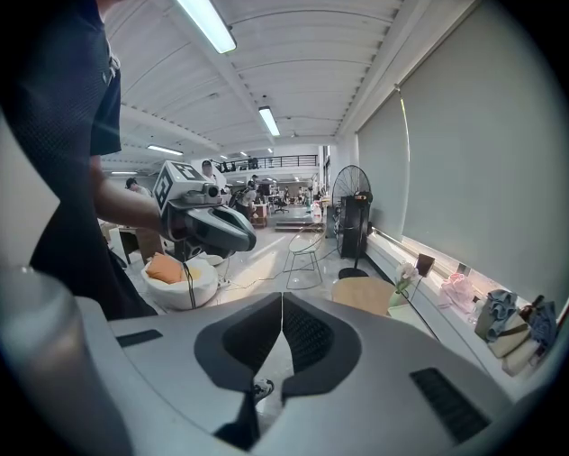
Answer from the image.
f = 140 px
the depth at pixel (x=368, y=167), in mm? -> 2330 mm
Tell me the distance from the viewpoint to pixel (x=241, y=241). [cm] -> 16.9 cm
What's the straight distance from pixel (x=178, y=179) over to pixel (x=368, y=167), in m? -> 3.063 m
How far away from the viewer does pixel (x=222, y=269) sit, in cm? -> 199.8 cm
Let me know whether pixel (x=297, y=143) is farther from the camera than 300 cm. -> yes
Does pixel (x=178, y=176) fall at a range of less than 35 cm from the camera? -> yes
